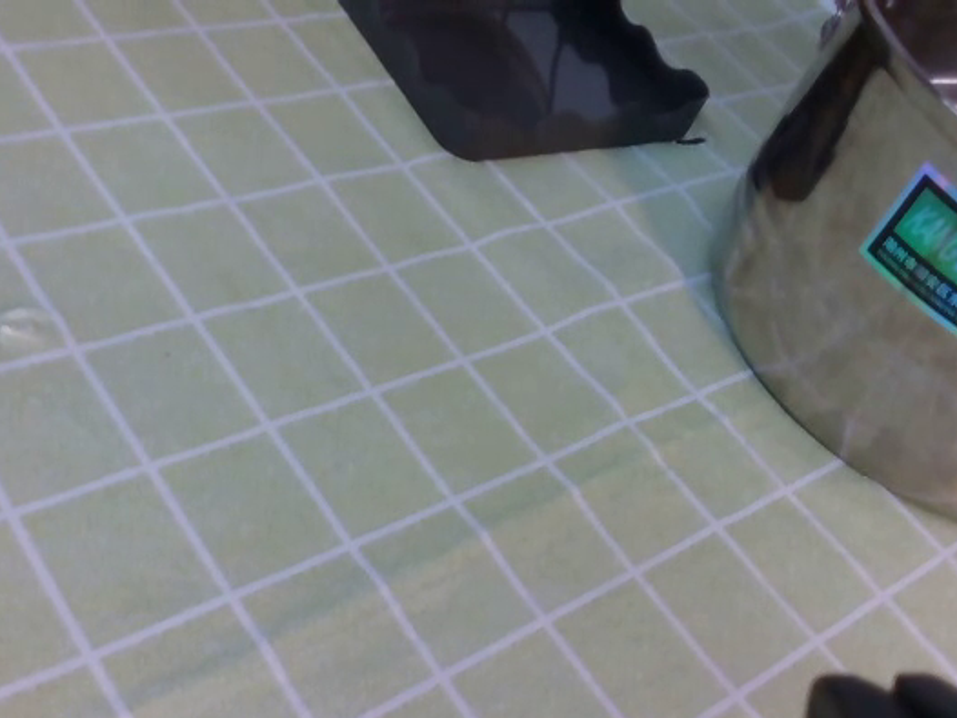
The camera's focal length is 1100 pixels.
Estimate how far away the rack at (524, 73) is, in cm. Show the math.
Physical size ≈ 14.5 cm
Edges: (393, 80), (703, 80)
Size in the image = 703 - 393 = 310 px
Depth = focal length * physical size / size in the image = 1100 * 14.5 / 310 = 51.5 cm
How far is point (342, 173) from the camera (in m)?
0.420
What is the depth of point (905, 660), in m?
0.361
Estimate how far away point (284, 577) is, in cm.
30.9
